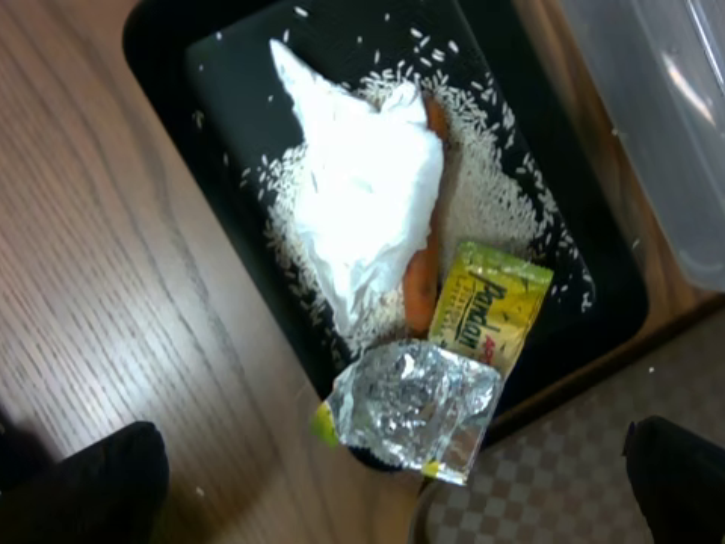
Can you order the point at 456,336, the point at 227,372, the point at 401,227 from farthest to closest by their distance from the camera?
the point at 227,372, the point at 456,336, the point at 401,227

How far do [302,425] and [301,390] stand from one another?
0.85 inches

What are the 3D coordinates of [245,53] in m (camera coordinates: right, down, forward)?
(-0.065, -0.122, 0.278)

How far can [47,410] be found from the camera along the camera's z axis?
0.29 meters

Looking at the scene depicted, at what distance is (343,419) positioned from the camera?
0.24 meters

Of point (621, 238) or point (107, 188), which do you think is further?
point (107, 188)

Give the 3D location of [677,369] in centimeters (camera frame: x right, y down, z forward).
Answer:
(20.5, 6.4, 30.5)

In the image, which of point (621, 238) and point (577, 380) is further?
point (577, 380)

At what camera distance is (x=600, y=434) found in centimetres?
30.6

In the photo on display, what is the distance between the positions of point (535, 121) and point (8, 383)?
33.6cm

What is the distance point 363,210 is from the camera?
0.834 feet

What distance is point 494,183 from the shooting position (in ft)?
0.95

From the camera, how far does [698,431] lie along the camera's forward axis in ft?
1.01

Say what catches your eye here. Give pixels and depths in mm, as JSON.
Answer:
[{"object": "shallow black rectangular bin", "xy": [194, 103], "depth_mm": 278}, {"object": "loose white rice", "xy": [488, 197], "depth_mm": 290}]

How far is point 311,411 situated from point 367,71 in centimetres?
20.2

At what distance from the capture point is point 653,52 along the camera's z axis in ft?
0.76

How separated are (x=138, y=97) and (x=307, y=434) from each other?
217 mm

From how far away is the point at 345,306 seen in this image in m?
0.27
